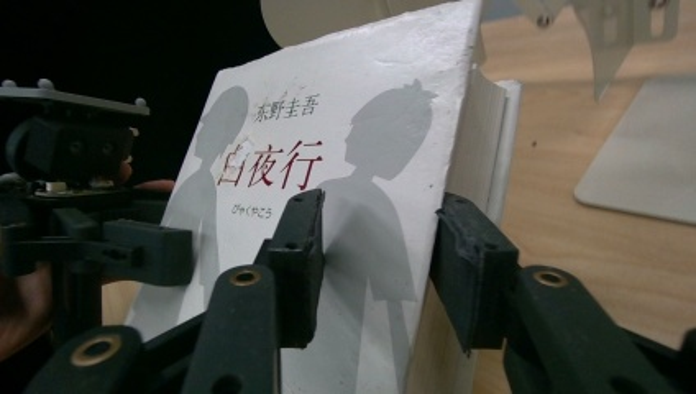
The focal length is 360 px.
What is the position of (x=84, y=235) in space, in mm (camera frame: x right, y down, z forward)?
(-112, 17, 151)

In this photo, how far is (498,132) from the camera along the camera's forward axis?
0.120 meters

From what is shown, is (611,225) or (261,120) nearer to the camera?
(261,120)

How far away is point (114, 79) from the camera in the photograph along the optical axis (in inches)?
27.08

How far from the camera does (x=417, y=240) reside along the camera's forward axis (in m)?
0.086

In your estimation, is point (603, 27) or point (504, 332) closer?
point (504, 332)

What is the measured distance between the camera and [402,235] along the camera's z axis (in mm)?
89

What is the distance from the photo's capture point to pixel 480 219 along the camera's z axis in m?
0.078

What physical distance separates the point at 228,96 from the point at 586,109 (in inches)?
9.52

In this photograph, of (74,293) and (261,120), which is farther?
(74,293)

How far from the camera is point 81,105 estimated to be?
7.52 inches

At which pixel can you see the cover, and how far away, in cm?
(329, 164), 11.0 cm

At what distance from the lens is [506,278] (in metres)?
0.067

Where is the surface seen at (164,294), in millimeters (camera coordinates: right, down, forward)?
(-82, 44, 159)

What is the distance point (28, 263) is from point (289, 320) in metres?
0.141

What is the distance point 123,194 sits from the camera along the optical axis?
21.3 cm

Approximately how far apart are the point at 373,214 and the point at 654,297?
5.40 inches
